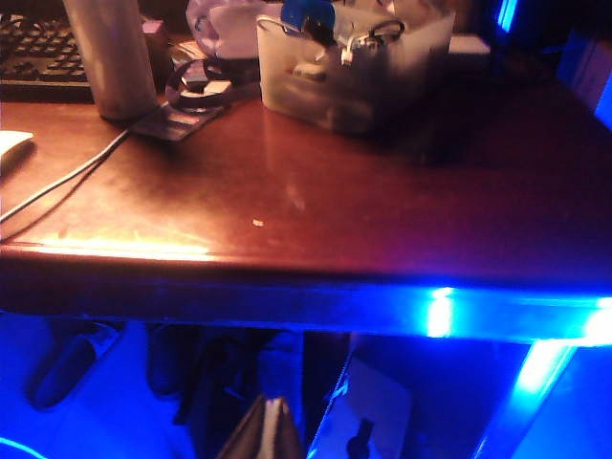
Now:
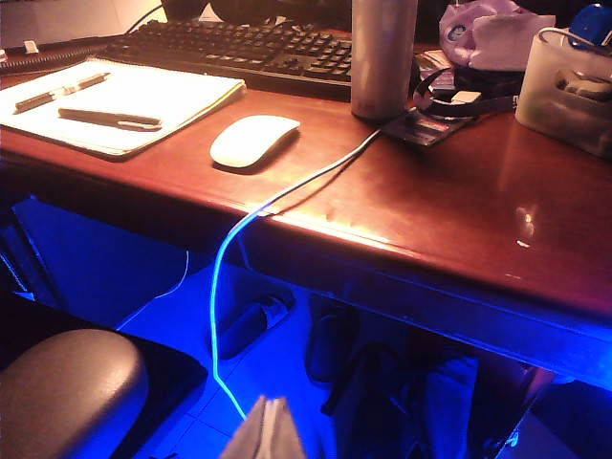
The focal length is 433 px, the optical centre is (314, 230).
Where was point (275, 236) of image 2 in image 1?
[1, 269]
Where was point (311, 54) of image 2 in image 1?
[47, 56]
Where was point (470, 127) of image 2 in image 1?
[223, 117]
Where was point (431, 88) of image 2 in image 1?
[185, 81]
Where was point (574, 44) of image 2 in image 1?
[286, 31]
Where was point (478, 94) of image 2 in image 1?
[228, 83]
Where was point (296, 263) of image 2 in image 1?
[35, 292]
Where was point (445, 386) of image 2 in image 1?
[274, 361]
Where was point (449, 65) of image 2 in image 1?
[203, 56]
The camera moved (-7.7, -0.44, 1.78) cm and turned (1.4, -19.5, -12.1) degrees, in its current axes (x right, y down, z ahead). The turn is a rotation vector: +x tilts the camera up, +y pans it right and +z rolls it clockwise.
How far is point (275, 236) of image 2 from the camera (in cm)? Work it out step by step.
Same point in image 1: (1, 269)
Lens distortion: small
Without the rotation = (1, 269) rotated by (-1.4, 19.5, 12.1) degrees = (184, 231)
Shift in x = 184 - 275 = -91 px
Pixels from centre = 184 - 314 = -130 px
Depth = (focal length * move right - pixels from centre * move ahead) / shift = (433 * (-7.7) - (-130) * 1.78) / (-91) = (-3334.1 - (-231.4)) / (-91) = -3102.7 / (-91) = 34.1 cm
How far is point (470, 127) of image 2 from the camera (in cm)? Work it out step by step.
Same point in image 1: (223, 117)
Lens distortion: small
Without the rotation = (223, 117) rotated by (-1.4, 19.5, 12.1) degrees = (395, 128)
Shift in x = 395 - 470 = -75 px
Pixels from centre = 395 - 314 = 81 px
Depth = (focal length * move right - pixels from centre * move ahead) / shift = (433 * (-7.7) - 81 * 1.78) / (-75) = (-3334.1 - 144.18) / (-75) = -3478.28 / (-75) = 46.4 cm
